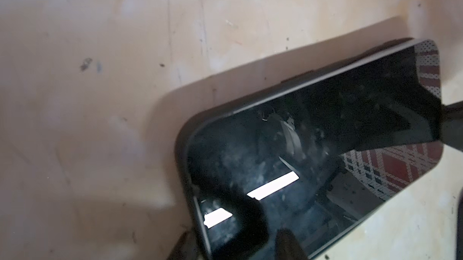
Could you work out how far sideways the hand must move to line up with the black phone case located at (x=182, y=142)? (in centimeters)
Roughly 1.8 centimeters to the left.

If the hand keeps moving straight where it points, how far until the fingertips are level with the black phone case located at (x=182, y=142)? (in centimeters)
1.2 centimeters or so.

